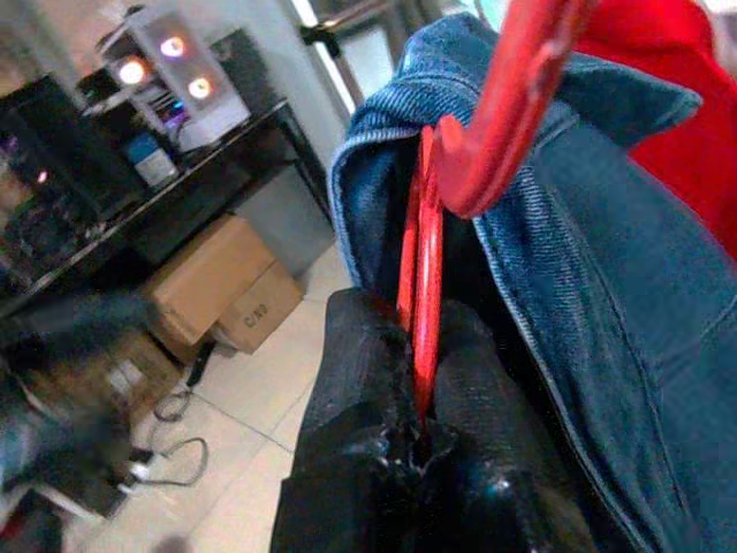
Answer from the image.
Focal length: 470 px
(1) Is the distance from the camera to the point at (396, 97) greater than the distance to the point at (379, 362)? (yes/no)
Solution: yes
(2) Is the distance from the camera to the point at (333, 17) greater than the distance to the point at (362, 258)? (yes/no)
Solution: yes
(3) Is the distance from the camera to the point at (374, 275) greater than the distance to the point at (316, 499)? (yes/no)
Solution: yes
(4) Tell me the distance from the camera to the point at (339, 166). Reply in plain English.
Solution: It's roughly 10.5 centimetres from the lens.
